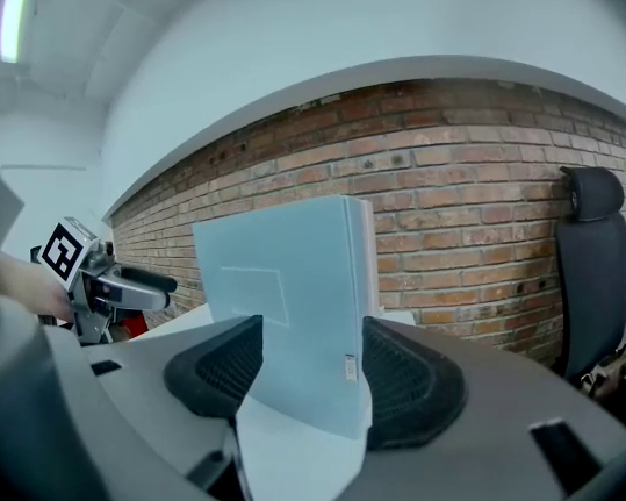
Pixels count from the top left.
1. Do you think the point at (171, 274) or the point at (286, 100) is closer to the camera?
point at (286, 100)
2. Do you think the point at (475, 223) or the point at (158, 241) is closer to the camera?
point at (475, 223)
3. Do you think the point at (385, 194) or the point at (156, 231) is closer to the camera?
point at (385, 194)
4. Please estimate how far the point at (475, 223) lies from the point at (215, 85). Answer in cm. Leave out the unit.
97.0
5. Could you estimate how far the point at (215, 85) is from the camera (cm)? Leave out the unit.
42.8
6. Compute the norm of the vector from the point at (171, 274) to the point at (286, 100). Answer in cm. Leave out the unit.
114.6
